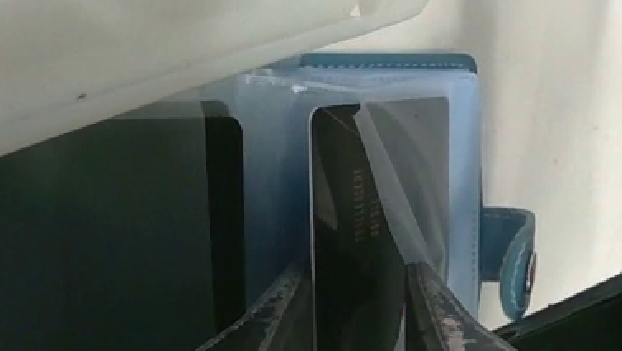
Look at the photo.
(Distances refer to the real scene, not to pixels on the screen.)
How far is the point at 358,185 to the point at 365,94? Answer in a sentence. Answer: I'd say 0.02 m.
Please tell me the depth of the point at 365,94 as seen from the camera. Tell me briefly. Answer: 0.14 m.
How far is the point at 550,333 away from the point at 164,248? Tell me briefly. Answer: Around 0.09 m.
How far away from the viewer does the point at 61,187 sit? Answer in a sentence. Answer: I'd say 0.11 m.
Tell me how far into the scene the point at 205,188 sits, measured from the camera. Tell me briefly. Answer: Close to 0.13 m.
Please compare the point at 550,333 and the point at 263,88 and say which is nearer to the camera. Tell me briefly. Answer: Going with the point at 263,88.
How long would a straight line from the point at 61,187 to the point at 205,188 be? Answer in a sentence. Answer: I get 0.03 m.
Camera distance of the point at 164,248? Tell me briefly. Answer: 0.13 m from the camera.
